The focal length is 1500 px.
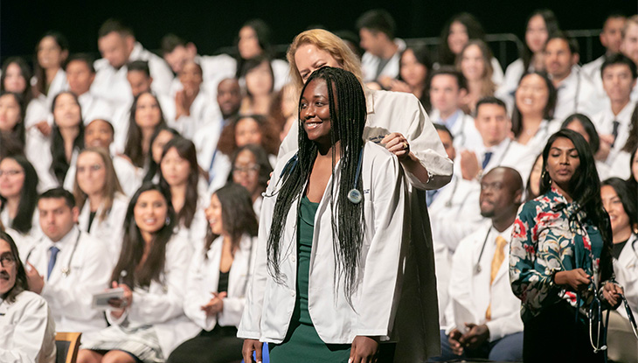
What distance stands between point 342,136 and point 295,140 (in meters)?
1.15

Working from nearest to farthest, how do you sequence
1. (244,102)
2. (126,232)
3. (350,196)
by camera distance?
(350,196)
(126,232)
(244,102)

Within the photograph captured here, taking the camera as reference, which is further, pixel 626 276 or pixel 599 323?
pixel 626 276

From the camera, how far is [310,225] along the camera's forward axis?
4.72 metres

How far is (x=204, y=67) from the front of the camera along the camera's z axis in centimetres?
1641

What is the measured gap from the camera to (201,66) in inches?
644

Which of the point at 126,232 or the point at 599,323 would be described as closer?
the point at 599,323

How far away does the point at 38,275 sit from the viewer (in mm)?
10391

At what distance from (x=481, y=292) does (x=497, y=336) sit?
0.67 meters

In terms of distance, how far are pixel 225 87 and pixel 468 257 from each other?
4.89 meters

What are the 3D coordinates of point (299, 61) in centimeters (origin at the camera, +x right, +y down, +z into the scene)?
(-8, -50, 627)

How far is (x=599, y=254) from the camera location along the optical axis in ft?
23.0

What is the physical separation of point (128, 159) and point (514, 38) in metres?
3.84

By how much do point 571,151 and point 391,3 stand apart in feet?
24.8

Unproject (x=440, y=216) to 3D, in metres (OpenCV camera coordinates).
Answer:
(0.96, 0.28, 11.89)

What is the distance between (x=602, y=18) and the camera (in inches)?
530

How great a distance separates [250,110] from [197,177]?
6.62ft

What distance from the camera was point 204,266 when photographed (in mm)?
11430

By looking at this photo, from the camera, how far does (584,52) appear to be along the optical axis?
1365cm

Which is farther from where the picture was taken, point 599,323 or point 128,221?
point 128,221

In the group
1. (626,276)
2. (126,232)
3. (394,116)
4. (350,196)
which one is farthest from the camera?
(126,232)

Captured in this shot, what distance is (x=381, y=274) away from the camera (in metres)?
4.50

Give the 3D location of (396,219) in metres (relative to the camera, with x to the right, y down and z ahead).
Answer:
(0.24, 0.12, 4.62)
